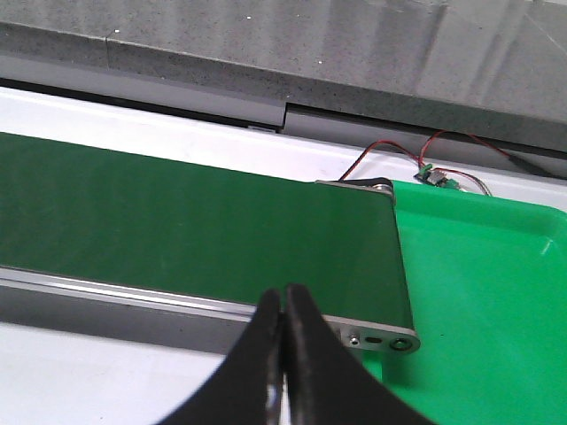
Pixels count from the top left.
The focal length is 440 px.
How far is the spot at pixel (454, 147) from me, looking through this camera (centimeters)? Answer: Approximately 59 centimeters.
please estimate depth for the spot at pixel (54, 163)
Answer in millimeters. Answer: Somewhere near 387 millimeters.
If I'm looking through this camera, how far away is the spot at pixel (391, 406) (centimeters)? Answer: Somewhere near 6 centimeters.
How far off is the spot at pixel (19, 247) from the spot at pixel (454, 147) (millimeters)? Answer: 511 millimeters or so.
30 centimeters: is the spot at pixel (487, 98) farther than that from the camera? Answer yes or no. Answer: yes
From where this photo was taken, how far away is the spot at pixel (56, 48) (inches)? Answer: Its depth is about 21 inches.
